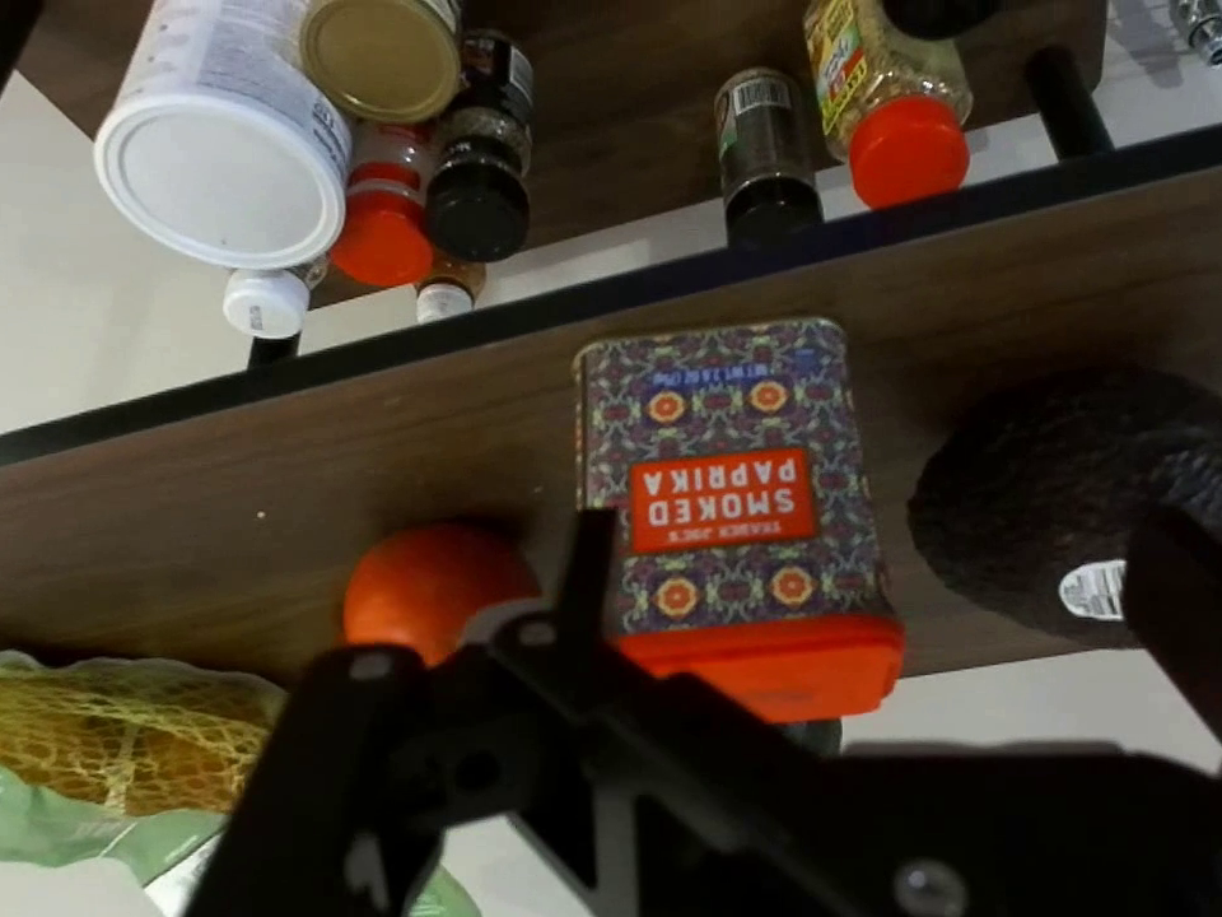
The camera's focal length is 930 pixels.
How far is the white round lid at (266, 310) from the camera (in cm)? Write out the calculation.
Physical size ≈ 3.7 cm
Opposite edges: (266, 271), (266, 338)
Apparent size = 338 − 271 = 67 px
Distance from the camera = focal length × physical size ÷ apparent size = 930 × 3.7 ÷ 67 = 51.4 cm
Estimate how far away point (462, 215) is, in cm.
47.5
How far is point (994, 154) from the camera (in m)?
0.662
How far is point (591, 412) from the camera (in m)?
0.218
